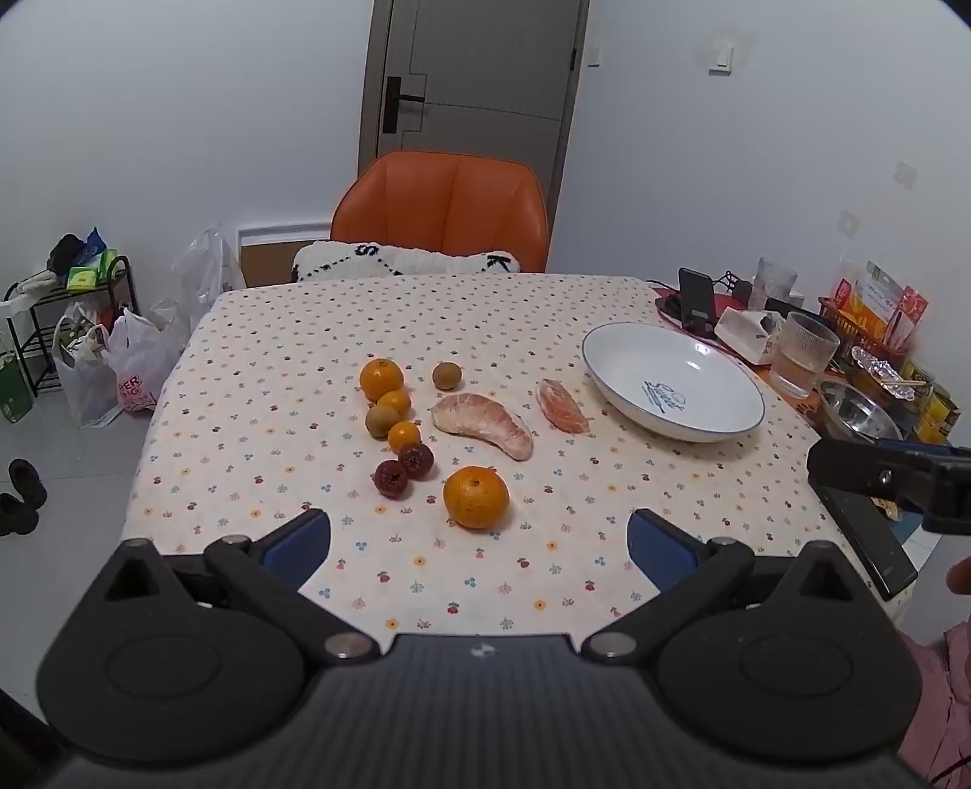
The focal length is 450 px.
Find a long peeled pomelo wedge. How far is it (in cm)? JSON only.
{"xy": [484, 424], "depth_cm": 37.0}
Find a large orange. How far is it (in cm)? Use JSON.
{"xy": [475, 497], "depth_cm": 28.6}
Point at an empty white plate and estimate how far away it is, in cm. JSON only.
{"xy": [619, 345], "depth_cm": 49.7}
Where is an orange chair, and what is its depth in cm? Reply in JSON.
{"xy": [442, 209], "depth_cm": 94.4}
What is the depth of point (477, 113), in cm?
155.6
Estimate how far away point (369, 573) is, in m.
0.26
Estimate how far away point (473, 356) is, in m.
0.48
